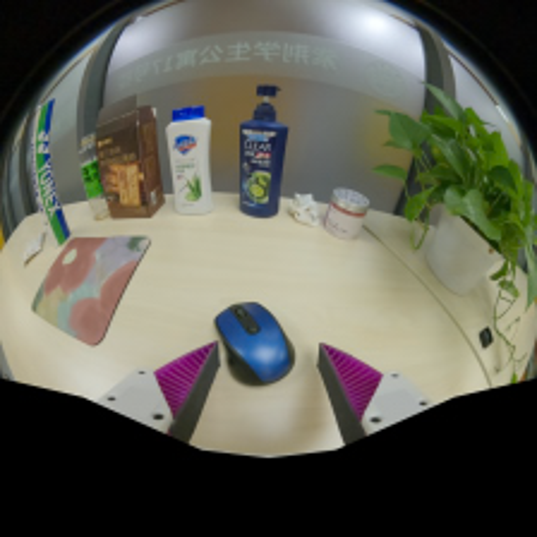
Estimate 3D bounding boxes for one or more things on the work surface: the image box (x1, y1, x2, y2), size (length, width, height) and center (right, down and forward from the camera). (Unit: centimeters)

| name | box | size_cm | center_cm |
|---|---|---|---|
| blue computer mouse | [216, 302, 295, 386] | [8.0, 5.3, 3.9] | [-1.4, 7.1, 18.7] |

